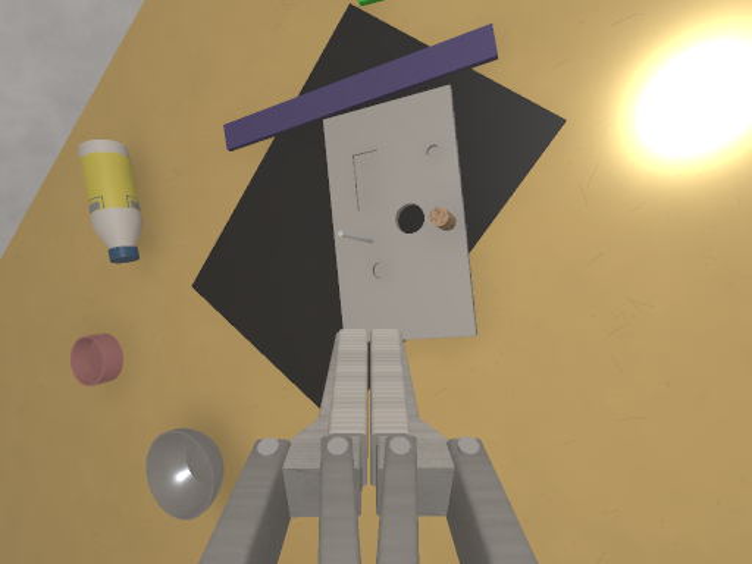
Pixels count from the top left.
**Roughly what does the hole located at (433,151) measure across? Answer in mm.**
11 mm

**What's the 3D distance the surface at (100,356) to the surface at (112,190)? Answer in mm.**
219 mm

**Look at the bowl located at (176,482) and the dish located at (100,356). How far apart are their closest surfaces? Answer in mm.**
117 mm

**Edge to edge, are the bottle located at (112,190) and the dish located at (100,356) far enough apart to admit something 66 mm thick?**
yes

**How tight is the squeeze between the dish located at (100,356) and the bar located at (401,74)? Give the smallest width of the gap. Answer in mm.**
286 mm

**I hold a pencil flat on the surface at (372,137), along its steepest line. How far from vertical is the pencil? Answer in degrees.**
90°

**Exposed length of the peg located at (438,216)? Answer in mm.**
35 mm

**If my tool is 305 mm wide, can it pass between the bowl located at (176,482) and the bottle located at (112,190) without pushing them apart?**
no

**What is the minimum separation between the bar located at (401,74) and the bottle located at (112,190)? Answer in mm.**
135 mm

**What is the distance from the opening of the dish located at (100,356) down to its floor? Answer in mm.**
21 mm

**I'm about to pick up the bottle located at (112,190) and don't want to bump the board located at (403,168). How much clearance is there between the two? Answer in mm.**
249 mm

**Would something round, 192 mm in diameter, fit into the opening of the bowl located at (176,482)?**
no

